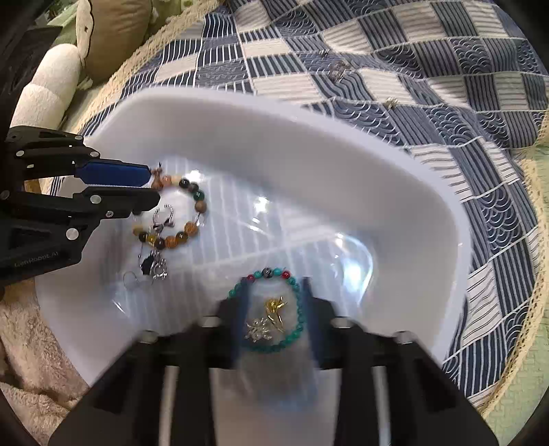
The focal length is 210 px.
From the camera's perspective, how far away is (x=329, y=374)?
12.7cm

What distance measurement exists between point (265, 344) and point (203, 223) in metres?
0.10

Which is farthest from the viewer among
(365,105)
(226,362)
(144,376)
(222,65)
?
(222,65)

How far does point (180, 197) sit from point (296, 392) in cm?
18.5

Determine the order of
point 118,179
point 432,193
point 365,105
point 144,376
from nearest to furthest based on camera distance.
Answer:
point 144,376
point 432,193
point 118,179
point 365,105

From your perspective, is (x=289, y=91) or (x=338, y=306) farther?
(x=289, y=91)

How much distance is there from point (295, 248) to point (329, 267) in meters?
0.03

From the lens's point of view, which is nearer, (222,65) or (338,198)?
(338,198)

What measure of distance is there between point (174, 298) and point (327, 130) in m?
0.16

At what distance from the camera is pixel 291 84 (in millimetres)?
213

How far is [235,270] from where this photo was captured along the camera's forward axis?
153 mm

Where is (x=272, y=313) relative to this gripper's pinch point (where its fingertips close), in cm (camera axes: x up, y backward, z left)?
(-2.3, -1.1, 0.1)

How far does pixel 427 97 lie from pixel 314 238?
0.30 m

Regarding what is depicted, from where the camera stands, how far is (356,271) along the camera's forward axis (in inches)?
5.81

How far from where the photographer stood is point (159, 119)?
0.14 m

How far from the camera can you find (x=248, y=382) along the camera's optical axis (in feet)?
0.42

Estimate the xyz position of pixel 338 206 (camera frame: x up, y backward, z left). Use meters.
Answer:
(0.016, -0.144, -0.046)

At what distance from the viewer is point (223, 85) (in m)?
0.22

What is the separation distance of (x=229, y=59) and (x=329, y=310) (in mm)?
346

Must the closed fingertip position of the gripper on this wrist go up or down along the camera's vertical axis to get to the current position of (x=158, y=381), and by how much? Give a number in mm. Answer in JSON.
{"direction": "down", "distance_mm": 20}

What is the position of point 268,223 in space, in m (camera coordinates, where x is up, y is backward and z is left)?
(0.004, -0.161, 0.004)

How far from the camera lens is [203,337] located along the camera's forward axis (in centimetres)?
7.1

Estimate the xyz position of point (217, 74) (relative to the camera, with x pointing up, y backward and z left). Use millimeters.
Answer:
(213, -228, 77)

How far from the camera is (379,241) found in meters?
0.14

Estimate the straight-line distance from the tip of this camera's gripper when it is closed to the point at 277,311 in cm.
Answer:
2.5

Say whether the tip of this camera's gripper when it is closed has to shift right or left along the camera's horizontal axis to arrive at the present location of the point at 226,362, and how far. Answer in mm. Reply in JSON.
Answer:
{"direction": "left", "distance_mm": 19}

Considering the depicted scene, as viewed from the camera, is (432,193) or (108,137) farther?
(108,137)
